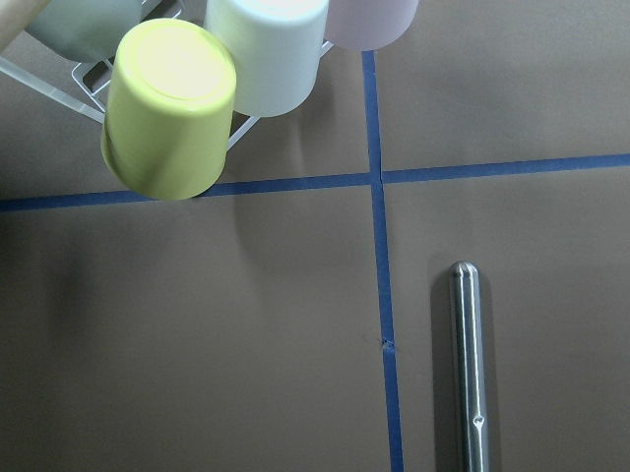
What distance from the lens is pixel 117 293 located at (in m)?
0.37

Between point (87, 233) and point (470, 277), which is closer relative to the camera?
point (470, 277)

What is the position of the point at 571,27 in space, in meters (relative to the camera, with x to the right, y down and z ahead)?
(0.203, -0.169, 0.362)

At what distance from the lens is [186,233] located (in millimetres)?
370

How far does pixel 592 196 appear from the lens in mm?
360

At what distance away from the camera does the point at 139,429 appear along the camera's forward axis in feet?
1.21

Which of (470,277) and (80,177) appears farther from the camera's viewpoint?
(80,177)

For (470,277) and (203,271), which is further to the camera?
(203,271)

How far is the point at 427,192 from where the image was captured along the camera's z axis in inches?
14.35

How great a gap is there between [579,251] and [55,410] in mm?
439

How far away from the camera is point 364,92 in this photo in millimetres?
367

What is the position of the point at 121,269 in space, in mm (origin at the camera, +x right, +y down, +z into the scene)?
(-157, 25, 371)

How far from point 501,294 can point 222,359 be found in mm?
228

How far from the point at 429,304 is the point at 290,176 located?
0.494 feet

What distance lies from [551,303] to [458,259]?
8.1 centimetres

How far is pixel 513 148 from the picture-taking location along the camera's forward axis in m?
0.36

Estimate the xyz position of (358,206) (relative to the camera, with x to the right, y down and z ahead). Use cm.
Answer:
(3.5, -2.6, 36.6)

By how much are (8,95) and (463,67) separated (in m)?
0.37

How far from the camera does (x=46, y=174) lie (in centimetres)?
37.4

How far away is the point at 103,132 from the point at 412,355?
0.27m

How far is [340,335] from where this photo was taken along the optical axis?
365 mm
